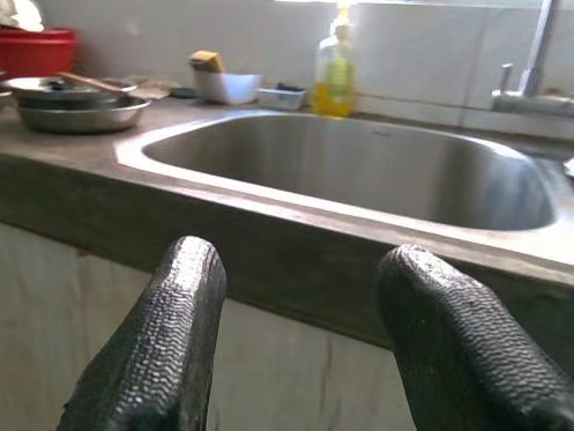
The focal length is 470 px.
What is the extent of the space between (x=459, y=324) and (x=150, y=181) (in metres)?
0.350

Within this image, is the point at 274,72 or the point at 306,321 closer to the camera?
the point at 306,321

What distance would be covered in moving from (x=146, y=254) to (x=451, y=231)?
0.251 metres

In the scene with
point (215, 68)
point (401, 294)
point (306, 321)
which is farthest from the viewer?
point (215, 68)

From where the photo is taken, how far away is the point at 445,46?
30.67 inches

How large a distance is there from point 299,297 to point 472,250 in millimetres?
125

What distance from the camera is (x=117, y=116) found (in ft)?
1.826

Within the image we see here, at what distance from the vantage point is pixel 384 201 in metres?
0.828

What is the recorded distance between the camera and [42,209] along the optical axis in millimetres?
443

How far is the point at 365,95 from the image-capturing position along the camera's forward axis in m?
0.853

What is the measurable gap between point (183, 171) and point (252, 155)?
0.357 meters

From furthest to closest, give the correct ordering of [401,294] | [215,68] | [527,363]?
1. [215,68]
2. [401,294]
3. [527,363]

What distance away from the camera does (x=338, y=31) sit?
784 millimetres

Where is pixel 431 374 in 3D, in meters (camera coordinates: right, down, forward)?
(0.023, 0.026, 0.078)

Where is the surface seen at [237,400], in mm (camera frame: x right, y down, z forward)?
(-48, 177, 447)

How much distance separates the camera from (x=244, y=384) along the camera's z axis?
0.435 metres

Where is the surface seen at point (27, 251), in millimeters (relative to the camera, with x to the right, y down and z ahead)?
(-288, 40, 504)

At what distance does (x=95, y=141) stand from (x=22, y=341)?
0.922ft

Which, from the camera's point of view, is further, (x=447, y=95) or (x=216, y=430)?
(x=447, y=95)

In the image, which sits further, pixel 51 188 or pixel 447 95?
pixel 447 95

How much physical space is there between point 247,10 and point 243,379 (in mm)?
709

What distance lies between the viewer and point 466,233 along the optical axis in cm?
34.3

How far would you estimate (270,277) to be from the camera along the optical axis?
0.358 m
